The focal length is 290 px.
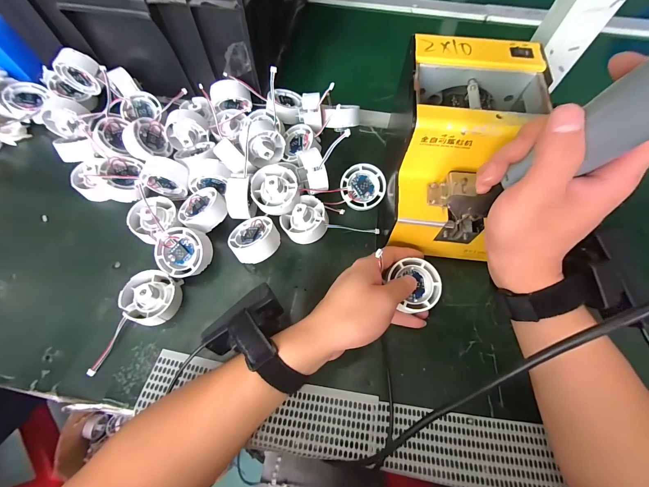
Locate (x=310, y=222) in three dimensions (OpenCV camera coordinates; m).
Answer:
(-0.017, -0.024, 0.345)

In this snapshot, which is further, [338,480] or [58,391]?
[338,480]

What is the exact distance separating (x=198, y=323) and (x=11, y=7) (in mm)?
479

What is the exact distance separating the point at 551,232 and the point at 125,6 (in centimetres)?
47.7

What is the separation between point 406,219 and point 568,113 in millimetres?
145

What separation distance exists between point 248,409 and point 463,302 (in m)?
0.24

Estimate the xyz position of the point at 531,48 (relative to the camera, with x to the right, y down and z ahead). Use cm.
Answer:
(20.0, -18.8, 28.3)

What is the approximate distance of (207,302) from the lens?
1.097 feet

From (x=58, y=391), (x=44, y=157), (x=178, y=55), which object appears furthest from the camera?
(x=44, y=157)

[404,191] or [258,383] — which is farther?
[404,191]

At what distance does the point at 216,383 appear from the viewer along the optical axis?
0.24 m

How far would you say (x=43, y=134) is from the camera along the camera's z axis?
452 mm

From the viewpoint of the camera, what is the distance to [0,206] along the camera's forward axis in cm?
42.1

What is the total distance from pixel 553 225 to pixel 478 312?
16.5cm

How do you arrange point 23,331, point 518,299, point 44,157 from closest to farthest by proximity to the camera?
point 518,299 → point 23,331 → point 44,157

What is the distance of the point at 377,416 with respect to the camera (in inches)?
10.85

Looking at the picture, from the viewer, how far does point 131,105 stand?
41.3 centimetres

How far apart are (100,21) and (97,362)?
42.2 centimetres

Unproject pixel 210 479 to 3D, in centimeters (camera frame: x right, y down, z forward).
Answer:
(-9.1, 18.9, 23.5)

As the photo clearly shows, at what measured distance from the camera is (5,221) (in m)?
0.42

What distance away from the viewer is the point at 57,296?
33.2cm

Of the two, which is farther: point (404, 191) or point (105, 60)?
point (105, 60)

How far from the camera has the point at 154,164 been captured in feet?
1.19
